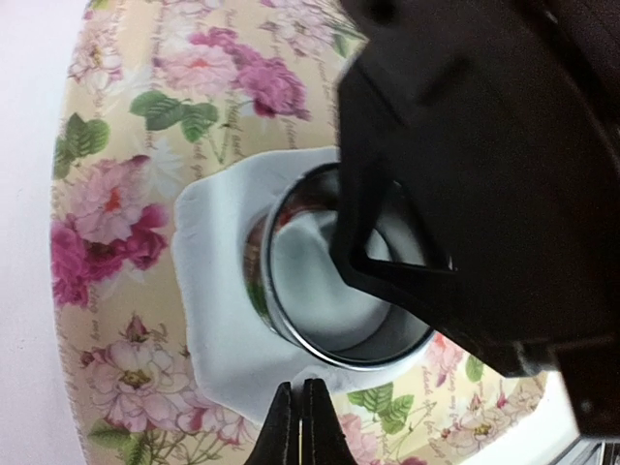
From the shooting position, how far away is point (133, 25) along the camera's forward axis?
0.408ft

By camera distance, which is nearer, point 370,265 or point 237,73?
point 370,265

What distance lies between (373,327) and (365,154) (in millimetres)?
77

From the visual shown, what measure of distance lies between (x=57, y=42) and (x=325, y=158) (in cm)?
14.3

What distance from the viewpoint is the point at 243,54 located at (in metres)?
0.136

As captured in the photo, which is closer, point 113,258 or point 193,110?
point 113,258

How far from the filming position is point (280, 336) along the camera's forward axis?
0.348 feet

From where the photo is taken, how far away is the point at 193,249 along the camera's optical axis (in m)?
0.107

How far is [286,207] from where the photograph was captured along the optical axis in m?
0.114

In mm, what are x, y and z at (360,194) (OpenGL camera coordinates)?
(14, 8, -77)

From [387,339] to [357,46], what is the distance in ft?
0.479

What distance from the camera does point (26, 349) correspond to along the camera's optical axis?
0.084 m

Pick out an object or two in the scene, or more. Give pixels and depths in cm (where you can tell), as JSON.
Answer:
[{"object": "flowered mat", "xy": [116, 116], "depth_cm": 11.3}, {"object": "metal ring", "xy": [349, 357]}, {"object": "dough", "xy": [218, 292], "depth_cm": 10.4}]

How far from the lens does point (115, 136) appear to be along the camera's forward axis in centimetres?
11.1

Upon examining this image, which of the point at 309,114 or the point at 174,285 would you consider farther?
the point at 309,114

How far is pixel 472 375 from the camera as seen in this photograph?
13.3 cm

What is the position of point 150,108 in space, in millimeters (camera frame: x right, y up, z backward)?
(-60, 47, -117)

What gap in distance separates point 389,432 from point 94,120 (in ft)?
0.567
